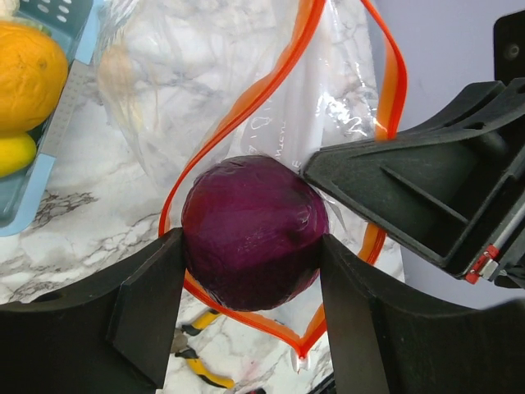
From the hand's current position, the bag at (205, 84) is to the left.
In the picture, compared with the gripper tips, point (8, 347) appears lower.
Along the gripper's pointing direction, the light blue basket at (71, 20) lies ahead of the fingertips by 236 millimetres.
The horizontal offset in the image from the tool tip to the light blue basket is 172 millimetres left.
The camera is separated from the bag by 414 millimetres.
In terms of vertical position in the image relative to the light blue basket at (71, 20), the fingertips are further down.
